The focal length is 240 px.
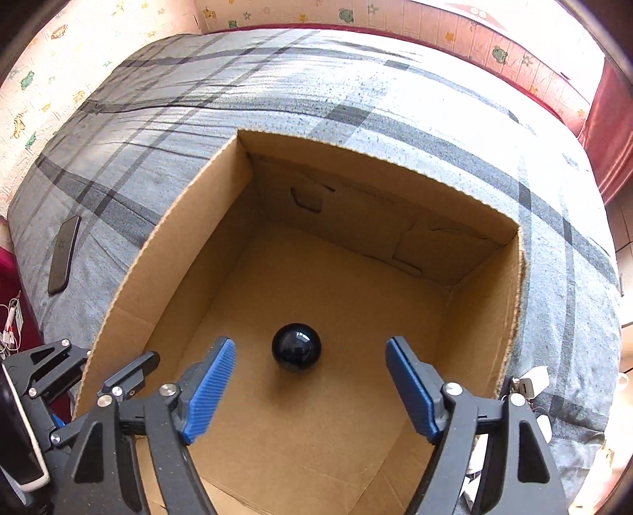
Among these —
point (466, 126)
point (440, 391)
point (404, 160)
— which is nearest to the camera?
point (440, 391)

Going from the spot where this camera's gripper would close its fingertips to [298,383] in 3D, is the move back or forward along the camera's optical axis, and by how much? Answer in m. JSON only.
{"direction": "forward", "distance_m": 0.066}

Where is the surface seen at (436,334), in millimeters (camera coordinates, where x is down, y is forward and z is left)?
(56, 201, -116)

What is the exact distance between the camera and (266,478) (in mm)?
162

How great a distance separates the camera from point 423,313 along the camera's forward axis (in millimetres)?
210

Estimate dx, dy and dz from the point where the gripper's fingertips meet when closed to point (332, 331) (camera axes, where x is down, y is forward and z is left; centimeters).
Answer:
(1.3, 8.1, -1.6)

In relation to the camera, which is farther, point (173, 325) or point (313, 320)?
point (313, 320)

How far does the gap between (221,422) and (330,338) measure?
0.13 meters

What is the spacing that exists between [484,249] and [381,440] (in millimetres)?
177

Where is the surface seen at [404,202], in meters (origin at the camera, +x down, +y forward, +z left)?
(-0.050, 0.153, -0.063)

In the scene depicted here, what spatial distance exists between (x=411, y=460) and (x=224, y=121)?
1.663 ft

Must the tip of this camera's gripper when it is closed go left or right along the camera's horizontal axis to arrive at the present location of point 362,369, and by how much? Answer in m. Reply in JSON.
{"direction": "right", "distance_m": 0.042}

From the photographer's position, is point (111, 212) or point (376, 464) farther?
point (111, 212)

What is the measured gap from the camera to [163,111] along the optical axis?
0.39m

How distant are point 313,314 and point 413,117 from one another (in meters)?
0.35

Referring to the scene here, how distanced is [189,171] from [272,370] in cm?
29.4

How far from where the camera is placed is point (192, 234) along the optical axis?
0.15m

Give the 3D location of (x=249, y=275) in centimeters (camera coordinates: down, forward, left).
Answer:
(0.1, 23.2, 6.2)

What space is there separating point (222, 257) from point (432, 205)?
178 mm

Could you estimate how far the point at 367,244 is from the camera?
0.22m

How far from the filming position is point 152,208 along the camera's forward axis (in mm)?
279

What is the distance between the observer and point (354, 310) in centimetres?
21.6

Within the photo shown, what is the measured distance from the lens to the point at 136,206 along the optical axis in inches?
11.22

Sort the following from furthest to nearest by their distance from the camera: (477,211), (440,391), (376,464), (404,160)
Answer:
1. (404,160)
2. (376,464)
3. (477,211)
4. (440,391)

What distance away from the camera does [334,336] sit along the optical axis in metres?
0.21

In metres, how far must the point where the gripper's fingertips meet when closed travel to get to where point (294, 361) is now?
0.05

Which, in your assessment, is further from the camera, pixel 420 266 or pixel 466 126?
pixel 466 126
